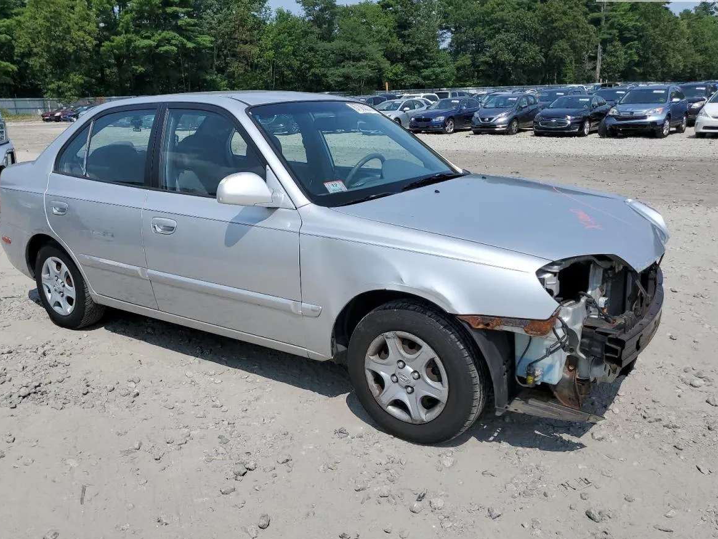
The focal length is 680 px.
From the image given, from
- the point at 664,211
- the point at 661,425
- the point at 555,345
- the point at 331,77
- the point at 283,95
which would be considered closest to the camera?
the point at 555,345

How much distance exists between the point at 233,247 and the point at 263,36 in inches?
3090

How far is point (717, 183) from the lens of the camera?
11927 mm

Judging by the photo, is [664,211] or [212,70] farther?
[212,70]

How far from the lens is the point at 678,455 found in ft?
11.4

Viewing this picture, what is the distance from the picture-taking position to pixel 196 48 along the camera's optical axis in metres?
69.6

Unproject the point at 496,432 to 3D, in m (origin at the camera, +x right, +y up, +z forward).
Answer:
(0.75, -0.89, 3.74)

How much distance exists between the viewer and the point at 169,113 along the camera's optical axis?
14.5ft

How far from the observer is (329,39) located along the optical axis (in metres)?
74.9

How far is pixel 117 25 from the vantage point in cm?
6668

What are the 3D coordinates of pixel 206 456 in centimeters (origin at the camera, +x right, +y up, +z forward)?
(-81, -99, 358)

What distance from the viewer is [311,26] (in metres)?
74.3

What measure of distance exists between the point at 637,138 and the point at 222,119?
65.6 ft

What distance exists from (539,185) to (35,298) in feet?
15.0

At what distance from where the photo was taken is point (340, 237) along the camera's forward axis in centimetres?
354

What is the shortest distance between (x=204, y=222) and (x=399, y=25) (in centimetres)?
7819

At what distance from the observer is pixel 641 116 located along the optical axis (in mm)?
21054

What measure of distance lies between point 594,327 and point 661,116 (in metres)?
20.0

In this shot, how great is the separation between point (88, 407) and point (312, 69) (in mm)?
73185

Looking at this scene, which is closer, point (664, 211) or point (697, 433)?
point (697, 433)

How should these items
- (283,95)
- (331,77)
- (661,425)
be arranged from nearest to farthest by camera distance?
(661,425) < (283,95) < (331,77)

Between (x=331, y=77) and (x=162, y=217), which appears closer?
(x=162, y=217)

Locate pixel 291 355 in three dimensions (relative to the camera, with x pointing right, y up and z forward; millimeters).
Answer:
(-483, -612, 4854)
